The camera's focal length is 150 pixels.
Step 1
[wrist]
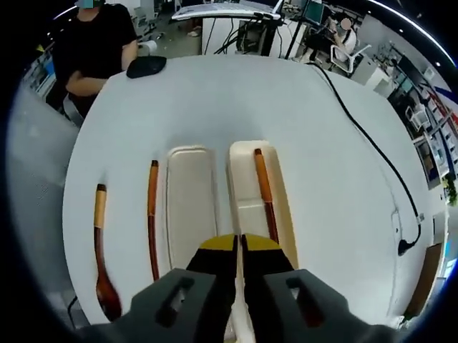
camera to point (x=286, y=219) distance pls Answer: Looks like 140 millimeters.
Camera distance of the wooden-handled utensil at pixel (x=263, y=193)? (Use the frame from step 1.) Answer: It's about 156 millimeters away.
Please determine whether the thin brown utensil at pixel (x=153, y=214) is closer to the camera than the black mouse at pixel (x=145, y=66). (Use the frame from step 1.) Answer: yep
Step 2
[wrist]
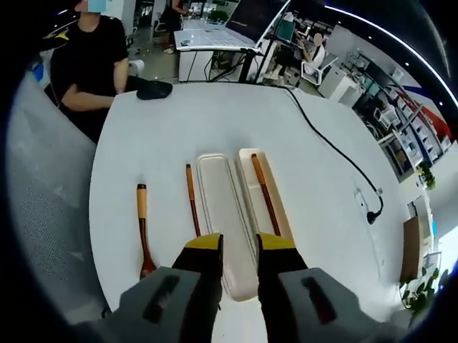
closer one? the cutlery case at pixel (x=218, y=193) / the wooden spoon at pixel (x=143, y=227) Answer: That would be the wooden spoon.
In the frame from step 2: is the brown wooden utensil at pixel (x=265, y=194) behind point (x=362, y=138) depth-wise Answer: nope
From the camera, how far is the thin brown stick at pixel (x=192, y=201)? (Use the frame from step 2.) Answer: Its depth is about 216 millimeters.
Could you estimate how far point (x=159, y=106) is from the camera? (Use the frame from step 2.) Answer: Roughly 312 millimeters from the viewpoint.
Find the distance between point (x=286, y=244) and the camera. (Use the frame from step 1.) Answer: It's 133 millimeters away.
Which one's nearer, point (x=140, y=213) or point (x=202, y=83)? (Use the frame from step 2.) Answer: Looks like point (x=140, y=213).
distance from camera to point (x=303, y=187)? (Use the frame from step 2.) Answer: About 284 millimeters.
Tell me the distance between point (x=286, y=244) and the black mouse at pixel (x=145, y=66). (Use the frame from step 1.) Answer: Around 399 millimeters.
